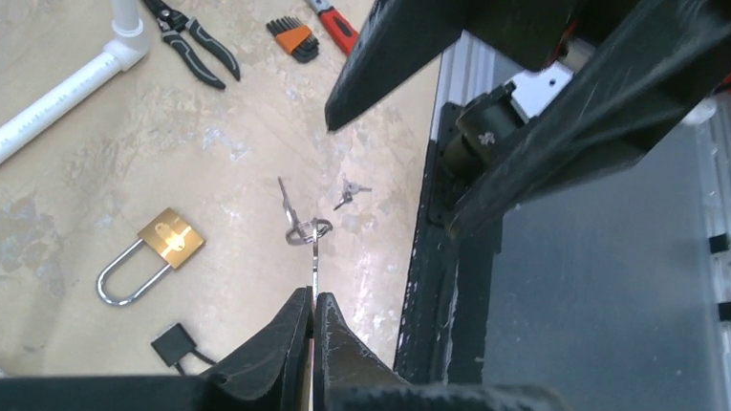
How much distance separates the camera from the lock in inches? Format: JSON
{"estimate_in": 17.4}
How long do you think the lock is in inches? Format: JSON
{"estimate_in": 4.5}
